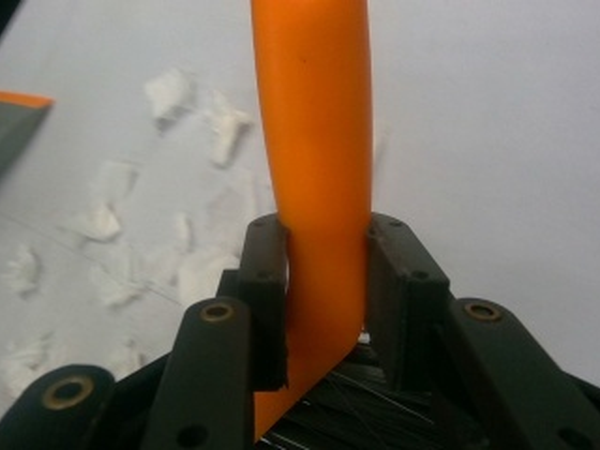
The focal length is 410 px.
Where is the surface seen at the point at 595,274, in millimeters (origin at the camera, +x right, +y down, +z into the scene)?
(119, 20, 167)

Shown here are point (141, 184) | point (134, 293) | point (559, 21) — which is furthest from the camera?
point (141, 184)

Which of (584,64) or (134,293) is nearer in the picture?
(584,64)

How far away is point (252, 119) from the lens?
0.28m

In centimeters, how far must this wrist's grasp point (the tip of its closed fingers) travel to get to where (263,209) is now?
13.7

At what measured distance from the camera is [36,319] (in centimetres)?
30.9

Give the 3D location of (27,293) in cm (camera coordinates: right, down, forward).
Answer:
(-22.4, 5.6, 32.6)

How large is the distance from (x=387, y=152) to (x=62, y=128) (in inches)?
12.87

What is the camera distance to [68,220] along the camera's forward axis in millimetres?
334

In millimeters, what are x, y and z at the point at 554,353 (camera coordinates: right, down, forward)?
(101, 51, 164)

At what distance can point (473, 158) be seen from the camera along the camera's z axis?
8.04 inches

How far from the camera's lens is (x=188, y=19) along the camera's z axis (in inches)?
13.99

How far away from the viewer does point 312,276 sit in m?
0.10

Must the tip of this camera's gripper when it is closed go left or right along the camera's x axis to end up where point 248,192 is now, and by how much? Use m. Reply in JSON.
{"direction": "left", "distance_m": 0.038}

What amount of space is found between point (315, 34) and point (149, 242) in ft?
0.77

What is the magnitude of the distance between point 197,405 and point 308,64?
2.57 inches

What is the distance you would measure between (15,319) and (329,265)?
1.091ft

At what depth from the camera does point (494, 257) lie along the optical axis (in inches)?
7.29

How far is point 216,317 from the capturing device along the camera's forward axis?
0.229 ft

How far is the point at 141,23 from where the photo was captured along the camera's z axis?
1.276 ft

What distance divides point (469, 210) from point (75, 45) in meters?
0.44

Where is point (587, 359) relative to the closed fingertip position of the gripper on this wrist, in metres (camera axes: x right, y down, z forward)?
(0.105, 0.045, 0.046)

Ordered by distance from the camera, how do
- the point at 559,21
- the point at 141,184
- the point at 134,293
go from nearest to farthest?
the point at 559,21
the point at 134,293
the point at 141,184

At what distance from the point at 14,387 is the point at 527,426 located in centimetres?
35.4

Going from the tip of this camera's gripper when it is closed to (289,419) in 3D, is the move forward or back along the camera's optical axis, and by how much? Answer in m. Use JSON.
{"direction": "forward", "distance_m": 0.086}

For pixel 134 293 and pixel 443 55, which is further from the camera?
pixel 134 293

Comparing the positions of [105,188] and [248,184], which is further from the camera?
[105,188]
